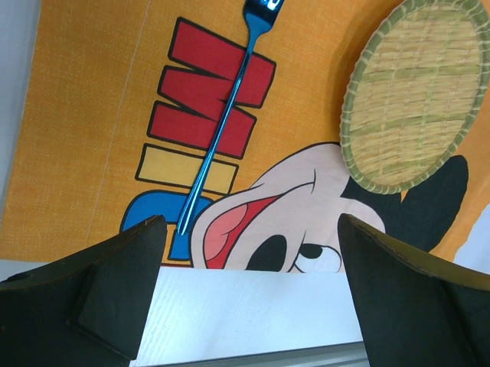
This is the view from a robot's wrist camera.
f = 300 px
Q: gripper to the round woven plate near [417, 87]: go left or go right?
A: My answer: right.
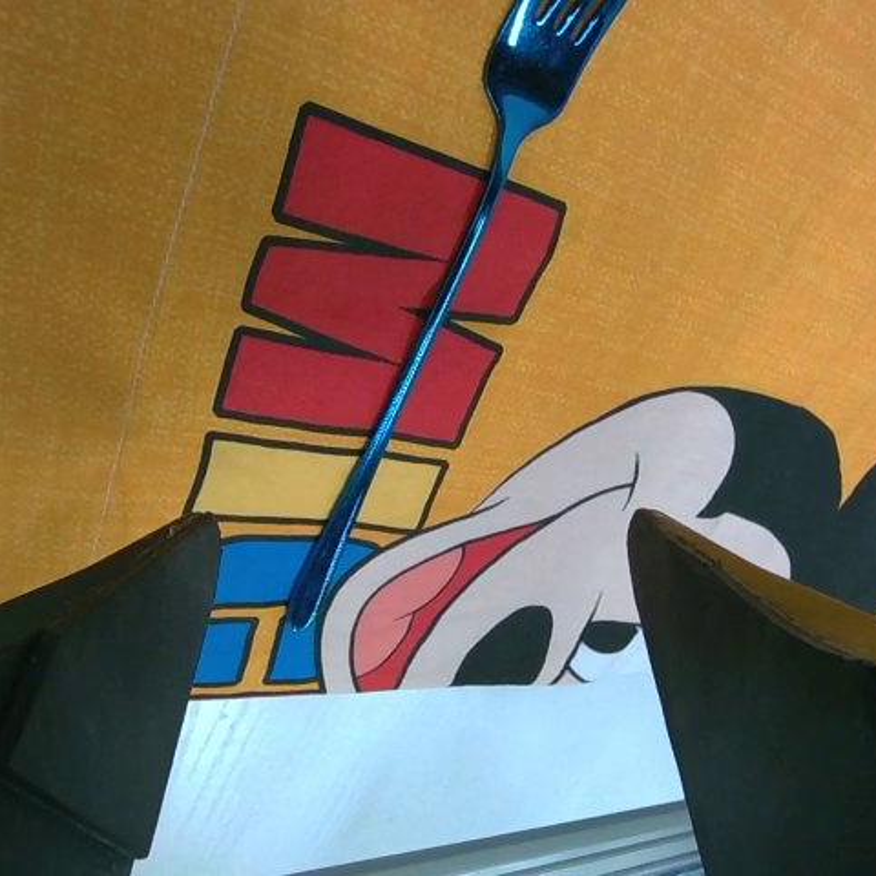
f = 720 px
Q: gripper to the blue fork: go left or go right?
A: My answer: right.
